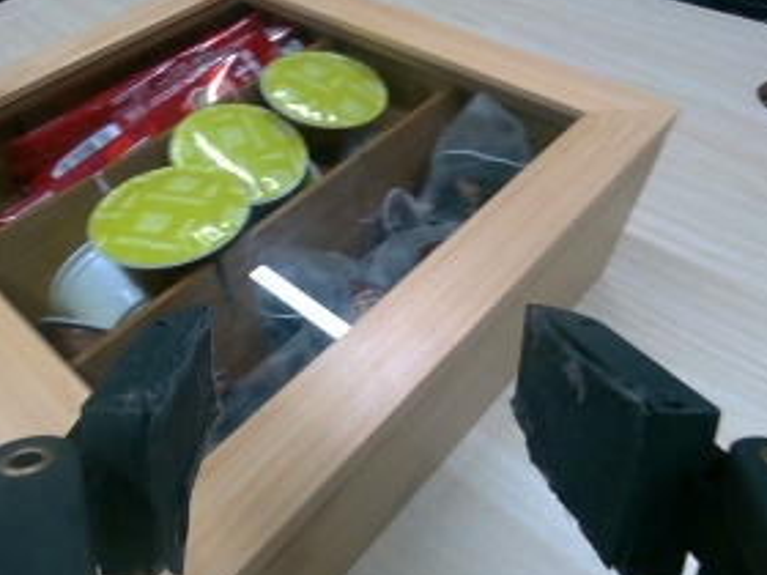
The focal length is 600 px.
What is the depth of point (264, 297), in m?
0.211
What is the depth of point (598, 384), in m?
0.077
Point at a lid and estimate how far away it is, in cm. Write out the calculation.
Position in the image: (168, 217)
Opposite edges: (91, 217), (247, 217)
Span in pixels = 247 - 91 = 156 px
Physical span ~ 5.3 cm
Distance = focal length * physical span / span in pixels = 600 * 5.3 / 156 = 20.4 cm
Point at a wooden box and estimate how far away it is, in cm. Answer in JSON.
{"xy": [308, 480], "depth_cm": 12.9}
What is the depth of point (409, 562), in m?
0.199
